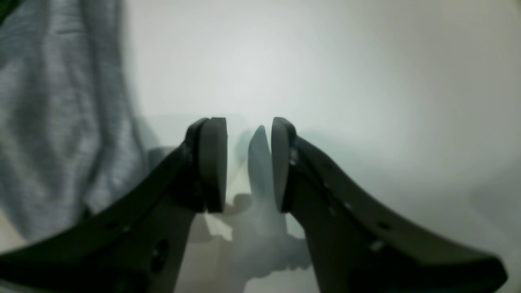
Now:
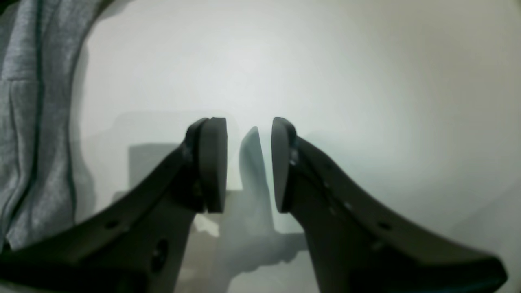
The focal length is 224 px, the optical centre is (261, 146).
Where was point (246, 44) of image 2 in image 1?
out of view
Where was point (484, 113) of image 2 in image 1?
[494, 61]
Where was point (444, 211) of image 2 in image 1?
[453, 174]
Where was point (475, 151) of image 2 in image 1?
[486, 105]
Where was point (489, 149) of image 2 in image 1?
[503, 103]
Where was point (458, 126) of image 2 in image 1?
[465, 77]
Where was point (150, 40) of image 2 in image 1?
out of view
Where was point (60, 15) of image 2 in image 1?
out of view
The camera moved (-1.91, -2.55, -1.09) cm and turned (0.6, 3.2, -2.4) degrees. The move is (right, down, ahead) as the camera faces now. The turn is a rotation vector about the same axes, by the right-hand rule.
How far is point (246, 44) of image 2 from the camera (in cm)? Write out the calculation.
In image 1: out of view, so can't triangulate
Estimated depth ≈ 13.4 cm
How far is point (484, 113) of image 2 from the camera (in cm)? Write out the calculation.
In image 1: (494, 61)
Lens distortion: too large to triangulate
Estimated depth ≈ 17.8 cm
